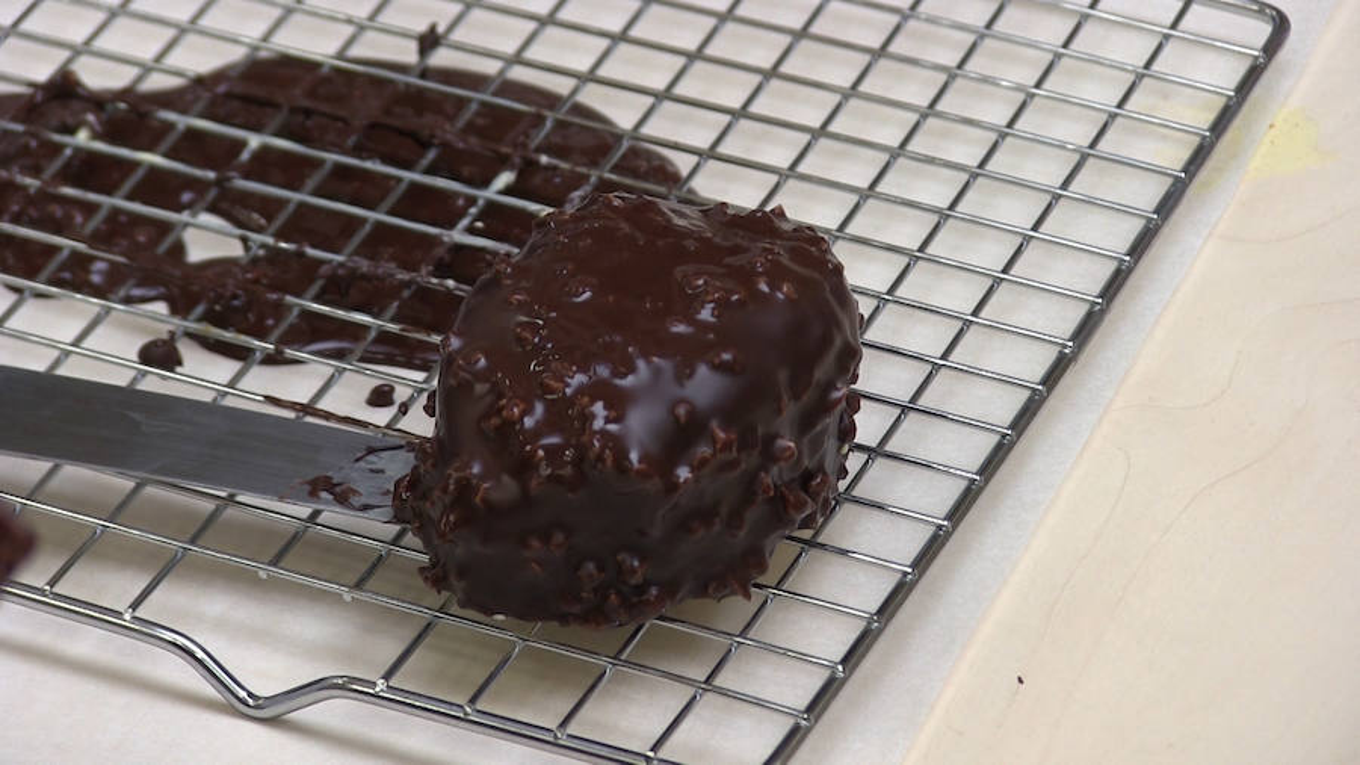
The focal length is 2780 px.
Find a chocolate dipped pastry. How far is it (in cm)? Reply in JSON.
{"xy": [636, 411], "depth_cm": 43.2}
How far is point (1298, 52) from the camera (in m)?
0.57
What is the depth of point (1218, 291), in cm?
51.8
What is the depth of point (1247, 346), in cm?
50.6
